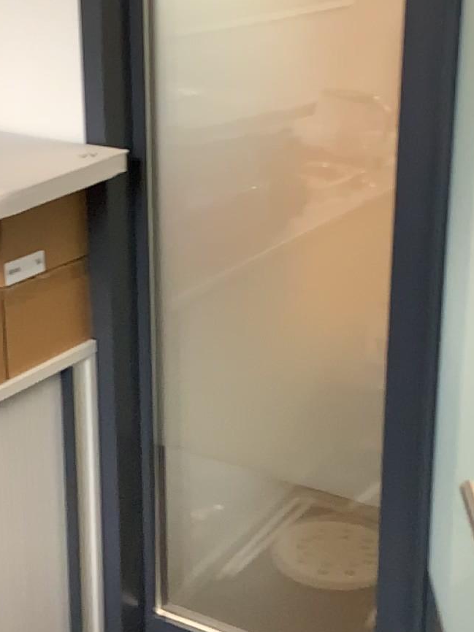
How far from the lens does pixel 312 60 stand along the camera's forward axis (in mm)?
1981

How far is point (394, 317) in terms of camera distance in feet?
6.53

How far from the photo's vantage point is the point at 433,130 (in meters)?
1.83

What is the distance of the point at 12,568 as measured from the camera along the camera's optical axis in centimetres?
221

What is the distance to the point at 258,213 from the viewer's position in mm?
2136

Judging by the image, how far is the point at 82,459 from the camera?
2.30m

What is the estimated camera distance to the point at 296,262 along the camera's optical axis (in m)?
2.12

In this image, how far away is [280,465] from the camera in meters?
2.28

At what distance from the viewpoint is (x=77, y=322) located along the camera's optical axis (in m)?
2.21

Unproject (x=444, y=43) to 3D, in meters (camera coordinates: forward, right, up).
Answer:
(1.77, 0.32, 0.42)

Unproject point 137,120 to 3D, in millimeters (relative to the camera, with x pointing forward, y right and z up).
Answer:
(2152, -187, 368)

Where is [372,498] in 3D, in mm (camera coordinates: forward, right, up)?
(2203, 258, -345)
